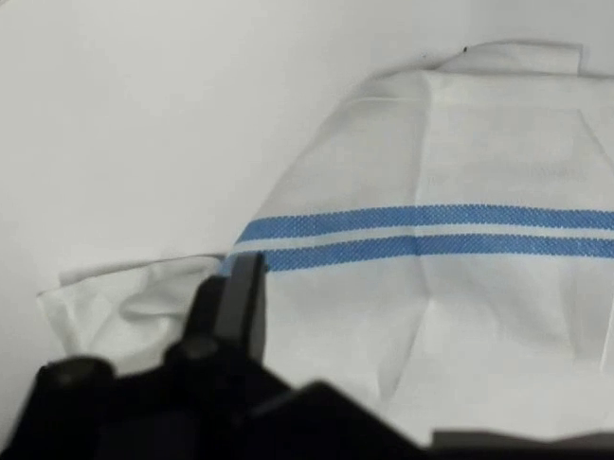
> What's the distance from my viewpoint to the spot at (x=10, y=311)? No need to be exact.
410 mm.
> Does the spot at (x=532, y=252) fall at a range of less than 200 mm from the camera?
No.
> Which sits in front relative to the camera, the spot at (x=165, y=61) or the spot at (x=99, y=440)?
The spot at (x=99, y=440).
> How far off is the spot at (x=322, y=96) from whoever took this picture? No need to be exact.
335 mm.
